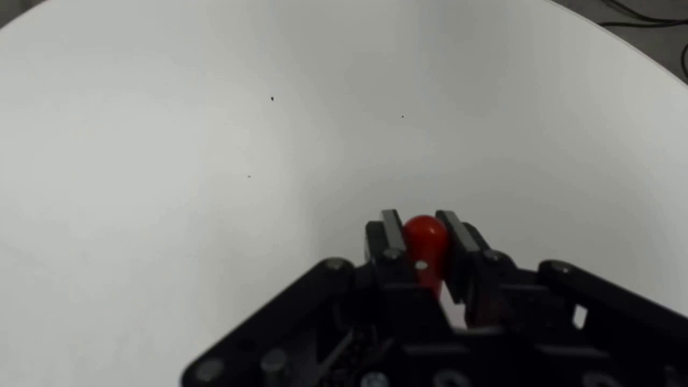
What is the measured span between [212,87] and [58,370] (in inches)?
10.87

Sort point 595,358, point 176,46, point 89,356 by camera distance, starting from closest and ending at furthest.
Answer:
point 595,358
point 176,46
point 89,356

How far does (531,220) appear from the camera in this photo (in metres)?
0.268

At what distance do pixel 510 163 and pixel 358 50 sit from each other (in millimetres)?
132

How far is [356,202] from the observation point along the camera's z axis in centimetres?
28.7

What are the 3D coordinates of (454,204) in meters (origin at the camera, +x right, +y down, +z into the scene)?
(0.078, 0.007, 0.275)

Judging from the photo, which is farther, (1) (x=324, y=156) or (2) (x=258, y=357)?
(1) (x=324, y=156)

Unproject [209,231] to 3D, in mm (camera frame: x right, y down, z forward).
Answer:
(-105, 29, 308)

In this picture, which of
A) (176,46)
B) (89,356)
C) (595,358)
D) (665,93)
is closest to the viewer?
(595,358)

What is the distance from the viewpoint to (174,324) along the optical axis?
0.317m

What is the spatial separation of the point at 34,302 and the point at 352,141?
1.006 ft

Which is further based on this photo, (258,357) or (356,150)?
(356,150)

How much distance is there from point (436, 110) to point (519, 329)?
0.205 m

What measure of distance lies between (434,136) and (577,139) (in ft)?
0.301

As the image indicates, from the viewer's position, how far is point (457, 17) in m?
0.268

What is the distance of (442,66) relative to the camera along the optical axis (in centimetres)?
27.2

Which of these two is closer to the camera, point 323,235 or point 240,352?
point 240,352

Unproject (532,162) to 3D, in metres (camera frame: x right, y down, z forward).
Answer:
(0.127, -0.022, 0.265)

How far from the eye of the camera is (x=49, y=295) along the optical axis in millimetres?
336

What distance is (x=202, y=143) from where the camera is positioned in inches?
12.00

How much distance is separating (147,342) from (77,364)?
71 millimetres

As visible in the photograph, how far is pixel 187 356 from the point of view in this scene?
1.039 feet

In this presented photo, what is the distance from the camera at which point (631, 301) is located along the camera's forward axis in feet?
0.352
